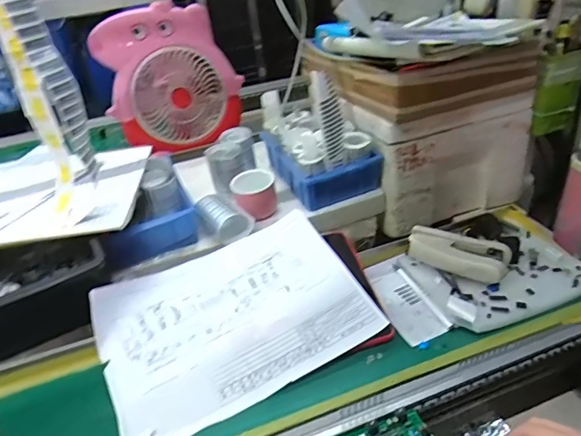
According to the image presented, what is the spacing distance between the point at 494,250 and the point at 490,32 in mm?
280

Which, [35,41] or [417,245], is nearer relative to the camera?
[35,41]

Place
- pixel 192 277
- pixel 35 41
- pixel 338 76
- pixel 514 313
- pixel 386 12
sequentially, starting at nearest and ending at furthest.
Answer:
pixel 35 41 < pixel 514 313 < pixel 192 277 < pixel 338 76 < pixel 386 12

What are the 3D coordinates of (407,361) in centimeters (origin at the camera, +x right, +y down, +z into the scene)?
(12.5, 15.3, 48.4)

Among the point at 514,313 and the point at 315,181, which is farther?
the point at 315,181

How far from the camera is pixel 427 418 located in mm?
476

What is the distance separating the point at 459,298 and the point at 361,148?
0.25m

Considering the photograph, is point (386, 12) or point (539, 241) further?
point (386, 12)

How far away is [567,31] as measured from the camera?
68.0 cm

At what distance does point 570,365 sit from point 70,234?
0.60m

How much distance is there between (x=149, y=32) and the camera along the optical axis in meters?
0.82

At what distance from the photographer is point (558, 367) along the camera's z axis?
0.51m

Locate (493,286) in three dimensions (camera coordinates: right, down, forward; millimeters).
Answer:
(242, 81, 541)

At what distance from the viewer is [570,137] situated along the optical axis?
775 mm

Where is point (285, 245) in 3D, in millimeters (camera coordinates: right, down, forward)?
(-7, 35, 585)

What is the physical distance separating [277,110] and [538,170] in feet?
1.53

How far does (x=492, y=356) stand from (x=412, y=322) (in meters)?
0.09

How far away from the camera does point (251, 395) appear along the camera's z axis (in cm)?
46.4

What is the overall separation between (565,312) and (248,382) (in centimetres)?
35.3

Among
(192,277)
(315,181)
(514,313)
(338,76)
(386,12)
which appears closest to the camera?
(514,313)

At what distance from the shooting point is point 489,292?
1.749 ft

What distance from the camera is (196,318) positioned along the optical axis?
535 millimetres

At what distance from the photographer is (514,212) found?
631 millimetres
